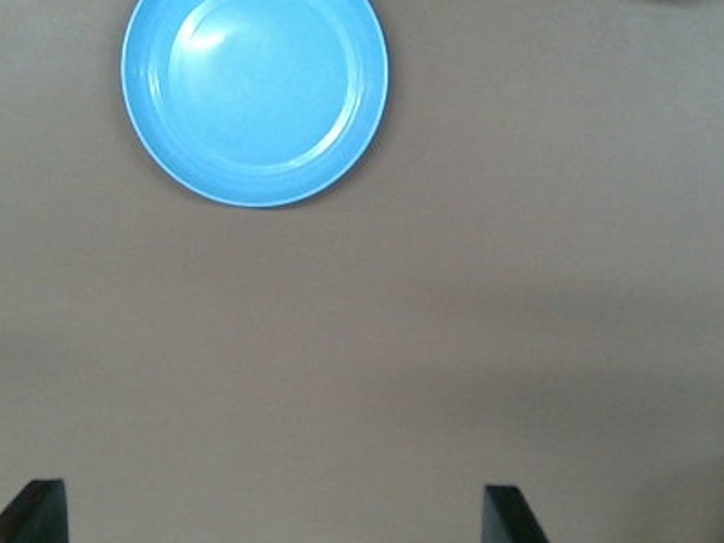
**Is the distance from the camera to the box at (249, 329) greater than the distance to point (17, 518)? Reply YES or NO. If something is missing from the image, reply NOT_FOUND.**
NOT_FOUND

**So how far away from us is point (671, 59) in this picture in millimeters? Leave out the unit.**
557

